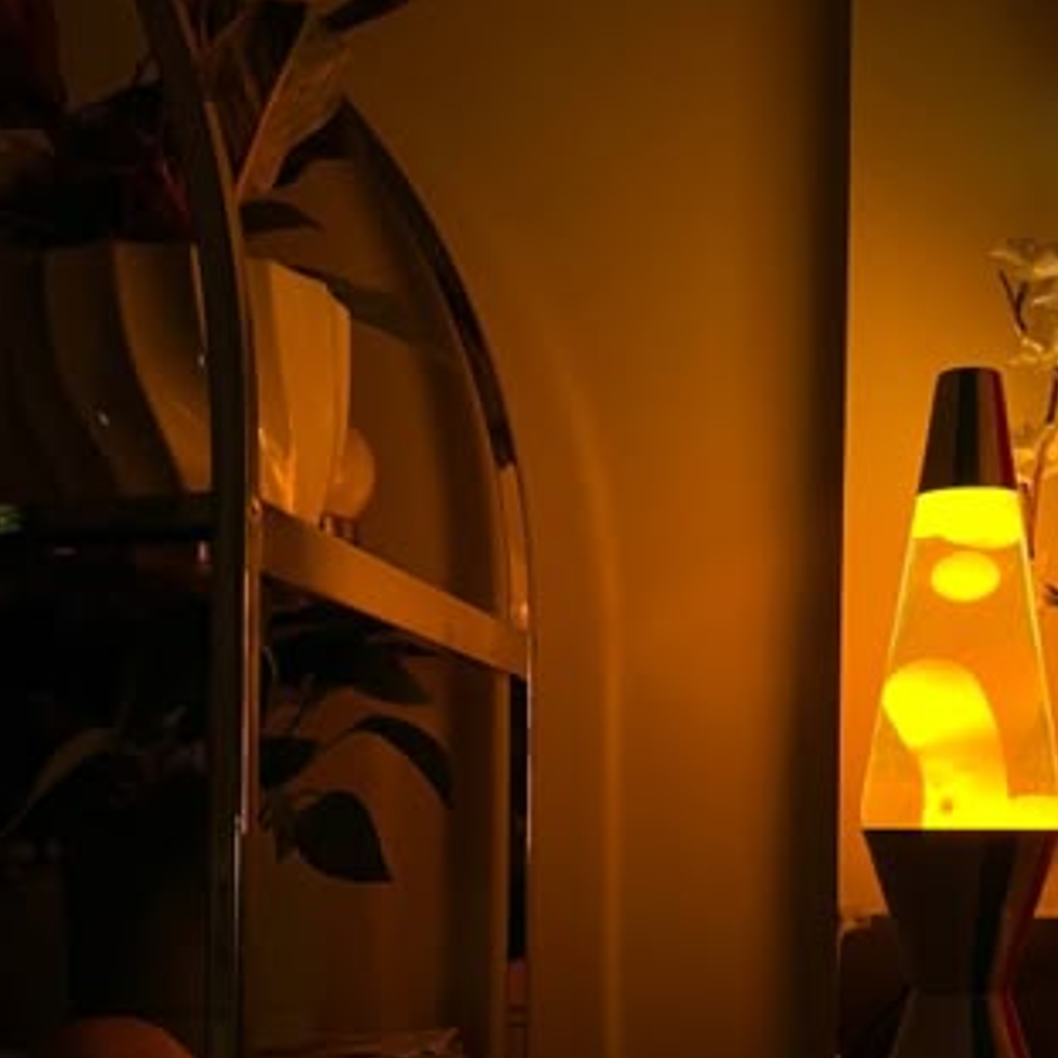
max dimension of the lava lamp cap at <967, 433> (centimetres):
5.6
